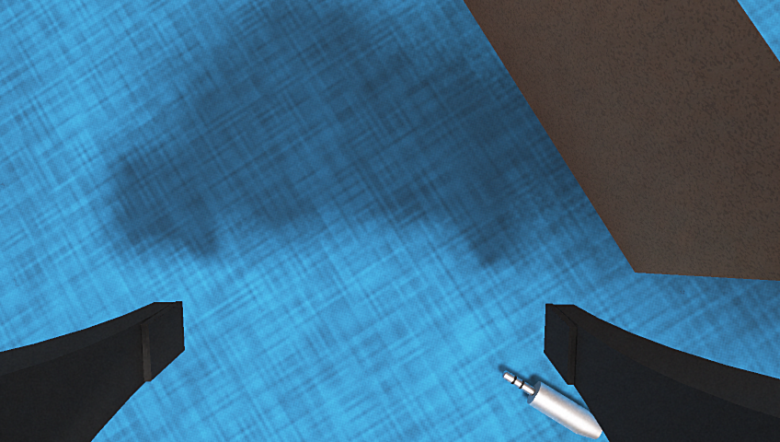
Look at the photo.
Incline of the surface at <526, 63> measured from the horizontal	90°
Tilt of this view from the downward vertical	6°
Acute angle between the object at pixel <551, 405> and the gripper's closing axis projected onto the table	31°
